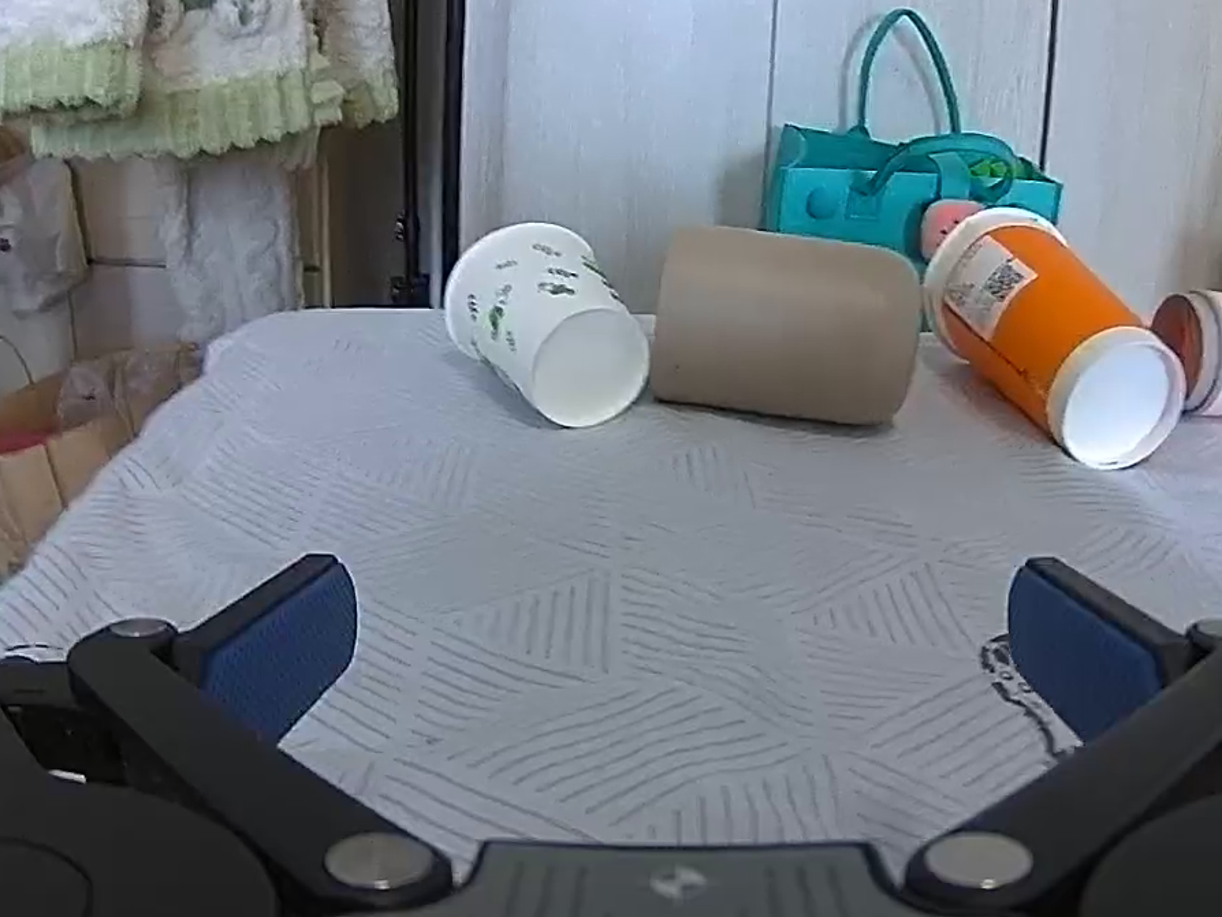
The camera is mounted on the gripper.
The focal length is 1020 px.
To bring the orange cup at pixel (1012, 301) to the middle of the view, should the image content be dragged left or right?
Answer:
Left.
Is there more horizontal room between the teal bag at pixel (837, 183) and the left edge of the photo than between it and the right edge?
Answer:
Yes.
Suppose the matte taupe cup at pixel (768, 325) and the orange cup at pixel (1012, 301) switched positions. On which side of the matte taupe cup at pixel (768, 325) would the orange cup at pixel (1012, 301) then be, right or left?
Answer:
Left.
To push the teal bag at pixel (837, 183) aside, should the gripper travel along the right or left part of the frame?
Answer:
Right.
